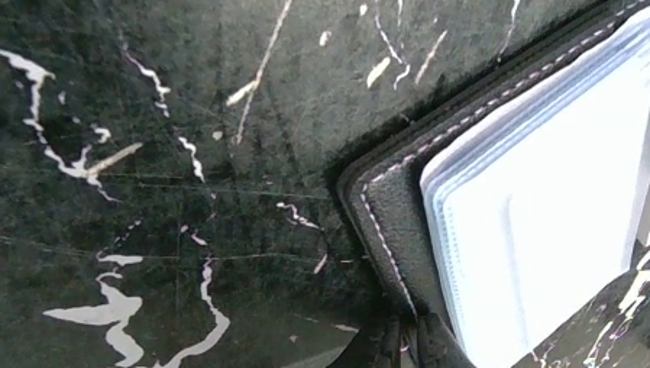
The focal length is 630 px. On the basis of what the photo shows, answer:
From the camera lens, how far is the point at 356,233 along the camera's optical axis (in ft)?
0.392

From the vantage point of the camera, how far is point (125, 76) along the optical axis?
78mm

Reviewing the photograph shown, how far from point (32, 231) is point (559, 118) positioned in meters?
0.083

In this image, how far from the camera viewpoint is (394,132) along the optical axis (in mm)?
106

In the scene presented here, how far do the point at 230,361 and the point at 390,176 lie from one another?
0.052 meters

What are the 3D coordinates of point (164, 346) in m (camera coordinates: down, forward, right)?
(0.029, 0.113, -0.028)

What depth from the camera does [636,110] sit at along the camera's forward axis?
0.116 metres

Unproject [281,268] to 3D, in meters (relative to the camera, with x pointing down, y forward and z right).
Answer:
(0.016, 0.115, -0.007)

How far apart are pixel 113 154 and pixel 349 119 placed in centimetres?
3.5

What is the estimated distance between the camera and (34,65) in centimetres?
7.2

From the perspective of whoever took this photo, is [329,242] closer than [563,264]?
Yes

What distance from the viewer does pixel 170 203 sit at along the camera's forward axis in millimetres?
93

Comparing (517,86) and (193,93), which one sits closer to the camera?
(193,93)

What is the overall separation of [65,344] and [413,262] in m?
0.063

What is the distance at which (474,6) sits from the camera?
9.6 centimetres

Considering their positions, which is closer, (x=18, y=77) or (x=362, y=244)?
(x=18, y=77)

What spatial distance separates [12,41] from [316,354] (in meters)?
0.094

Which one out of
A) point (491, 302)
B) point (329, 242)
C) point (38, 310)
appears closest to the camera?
point (38, 310)

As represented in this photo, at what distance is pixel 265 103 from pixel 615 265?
126 mm

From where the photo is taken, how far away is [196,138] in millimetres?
88

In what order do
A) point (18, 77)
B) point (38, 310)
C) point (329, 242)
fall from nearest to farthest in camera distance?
point (18, 77)
point (38, 310)
point (329, 242)

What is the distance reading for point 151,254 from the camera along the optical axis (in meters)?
0.098

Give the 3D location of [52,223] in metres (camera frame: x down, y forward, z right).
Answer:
(0.005, 0.086, -0.035)
